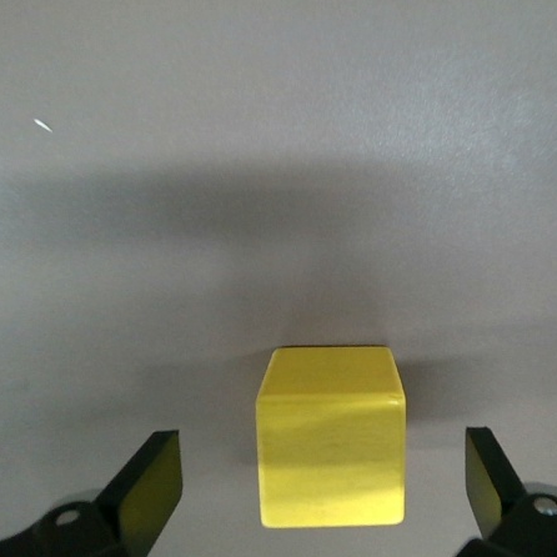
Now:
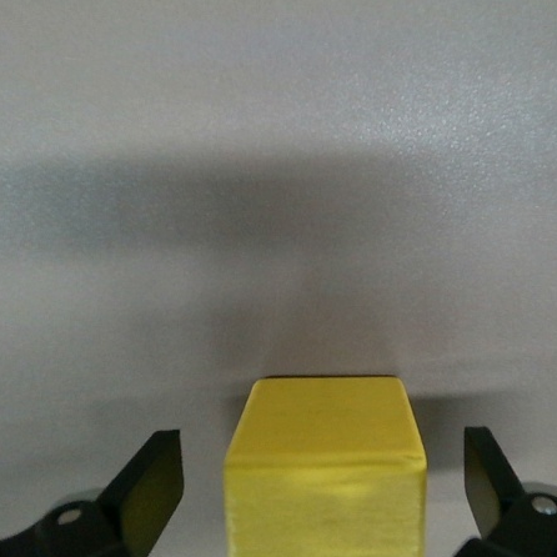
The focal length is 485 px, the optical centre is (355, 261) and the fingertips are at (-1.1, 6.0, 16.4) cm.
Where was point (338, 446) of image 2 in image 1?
[340, 390]
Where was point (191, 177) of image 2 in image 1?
[223, 186]
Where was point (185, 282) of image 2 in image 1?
[218, 271]
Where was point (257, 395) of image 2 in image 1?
[277, 359]
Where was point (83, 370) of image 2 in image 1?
[136, 341]
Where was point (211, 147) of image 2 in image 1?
[239, 161]
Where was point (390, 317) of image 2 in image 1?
[382, 299]
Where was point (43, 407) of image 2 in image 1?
[105, 372]
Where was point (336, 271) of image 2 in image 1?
[338, 262]
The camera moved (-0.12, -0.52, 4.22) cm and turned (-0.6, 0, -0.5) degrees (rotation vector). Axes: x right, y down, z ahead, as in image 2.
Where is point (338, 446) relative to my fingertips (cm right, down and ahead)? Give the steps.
Match in image 1: (340, 390)
Lens distortion: small
Corrected for the turn = (340, 390) rotated by (0.6, 0, 0.5) degrees = (339, 384)
Disparity in y = 384 − 446 = -62 px
Pixels from centre = 384 − 261 = 123 px
Depth = (focal length × move down − pixels from centre × move ahead) ÷ disparity = (485 × (-0.52) − 123 × 4.22) ÷ (-62) = (-252.2 − 519.06) ÷ (-62) = -771.26 ÷ (-62) = 12.4 cm
Right of the camera = (x − centre x) × depth ÷ focal length = (338 − 355) × 12.4 ÷ 485 = -0.4 cm
Down from the camera = (y − centre y) × depth ÷ focal length = (446 − 261) × 12.4 ÷ 485 = 4.7 cm
From the fingertips = (right, down, depth) − fingertips = (-0.4, 4.7, 12.4) − (-1.1, 6.0, 16.4) = (0.7, -1.3, -4.0) cm
Between the fingers? maybe
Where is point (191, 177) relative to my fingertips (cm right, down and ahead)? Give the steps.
Match in image 1: (223, 186)
Lens distortion: small
Corrected for the turn = (223, 186) rotated by (0.6, 0, 0.5) degrees = (223, 180)
Disparity in x = 223 − 191 = 32 px
Pixels from centre = 223 − 355 = -132 px
Depth = (focal length × move right − pixels from centre × move ahead) ÷ disparity = (485 × (-0.12) − (-132) × 4.22) ÷ 32 = (-58.2 − (-557.04)) ÷ 32 = 498.84 ÷ 32 = 15.6 cm
Right of the camera = (x − centre x) × depth ÷ focal length = (191 − 355) × 15.6 ÷ 485 = -5.3 cm
Down from the camera = (y − centre y) × depth ÷ focal length = (177 − 261) × 15.6 ÷ 485 = -2.7 cm
From the fingertips = (right, down, depth) − fingertips = (-5.3, -2.7, 15.6) − (-1.1, 6.0, 16.4) = (-4.2, -8.7, -0.8) cm
Between the fingers? no
